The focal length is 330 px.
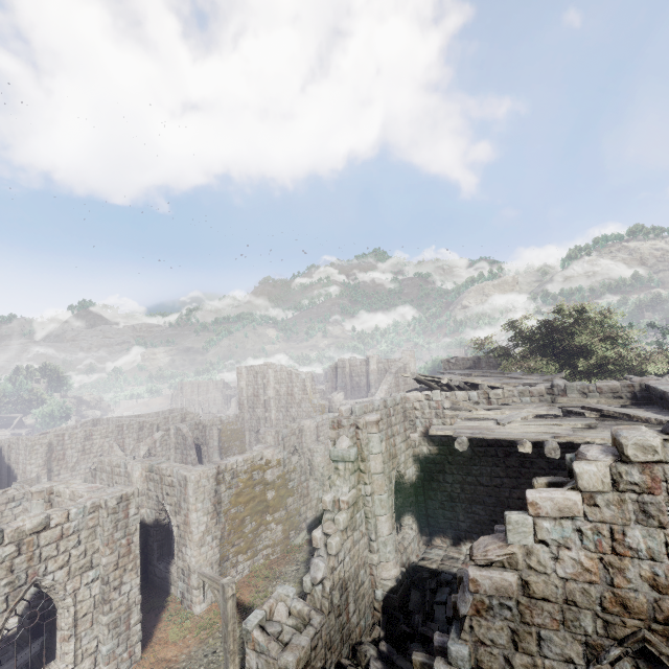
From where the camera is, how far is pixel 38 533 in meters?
10.9

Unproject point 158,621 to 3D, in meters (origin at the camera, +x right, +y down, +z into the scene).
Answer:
(-7.85, 12.79, 14.91)

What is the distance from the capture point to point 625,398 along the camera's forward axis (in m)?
12.6

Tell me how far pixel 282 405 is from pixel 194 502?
2423 cm

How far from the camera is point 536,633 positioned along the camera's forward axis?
5.22 m

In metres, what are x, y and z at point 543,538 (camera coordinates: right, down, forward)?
(3.28, 3.21, 5.25)

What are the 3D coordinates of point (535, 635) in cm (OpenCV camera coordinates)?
(314, 469, 522)

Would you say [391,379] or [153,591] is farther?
[391,379]

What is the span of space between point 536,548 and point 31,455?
122 ft

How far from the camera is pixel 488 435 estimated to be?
9453mm

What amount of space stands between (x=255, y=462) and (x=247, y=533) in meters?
3.56

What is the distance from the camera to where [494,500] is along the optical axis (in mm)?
14383

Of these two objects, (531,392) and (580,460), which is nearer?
(580,460)

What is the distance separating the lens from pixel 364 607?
10.3 meters

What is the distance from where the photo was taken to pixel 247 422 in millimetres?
42906

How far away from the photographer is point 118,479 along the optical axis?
800 inches

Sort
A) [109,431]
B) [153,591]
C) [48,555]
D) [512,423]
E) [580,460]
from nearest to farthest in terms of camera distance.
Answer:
1. [580,460]
2. [512,423]
3. [48,555]
4. [153,591]
5. [109,431]

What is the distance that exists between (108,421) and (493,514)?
43.2 m

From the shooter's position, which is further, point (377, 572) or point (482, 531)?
point (482, 531)

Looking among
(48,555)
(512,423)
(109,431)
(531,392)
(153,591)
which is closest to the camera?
(512,423)

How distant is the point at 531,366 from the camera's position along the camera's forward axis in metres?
21.9

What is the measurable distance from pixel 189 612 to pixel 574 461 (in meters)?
17.9

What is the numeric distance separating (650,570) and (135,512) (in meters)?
15.5
